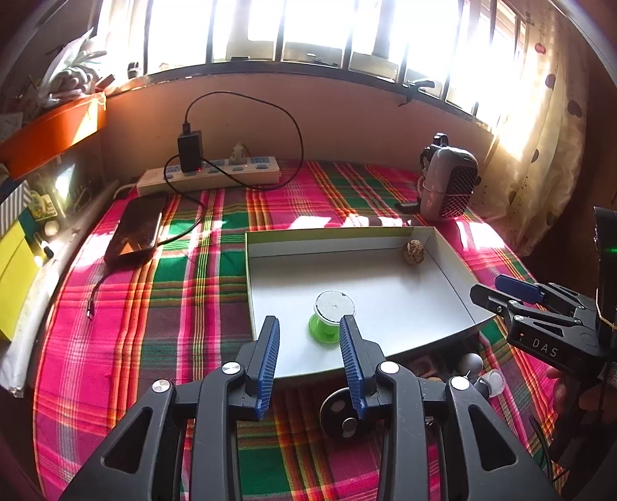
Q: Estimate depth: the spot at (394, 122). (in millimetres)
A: approximately 461 millimetres
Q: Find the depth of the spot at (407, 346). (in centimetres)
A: approximately 19.6 centimetres
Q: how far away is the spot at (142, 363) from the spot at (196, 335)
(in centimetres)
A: approximately 5.8 centimetres
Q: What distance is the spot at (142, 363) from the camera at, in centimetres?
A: approximately 15.0 centimetres
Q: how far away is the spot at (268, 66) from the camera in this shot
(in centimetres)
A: approximately 33.9 centimetres
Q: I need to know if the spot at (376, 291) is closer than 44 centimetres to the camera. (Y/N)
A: Y
